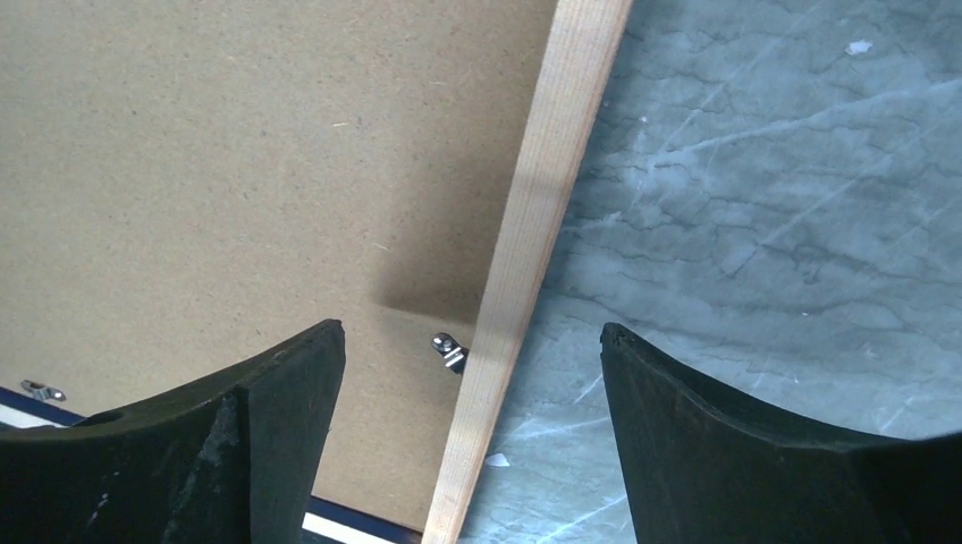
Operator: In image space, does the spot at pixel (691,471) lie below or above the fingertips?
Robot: Below
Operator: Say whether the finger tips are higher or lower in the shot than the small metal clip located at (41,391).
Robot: Higher
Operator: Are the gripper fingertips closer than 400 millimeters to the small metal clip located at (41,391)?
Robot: Yes
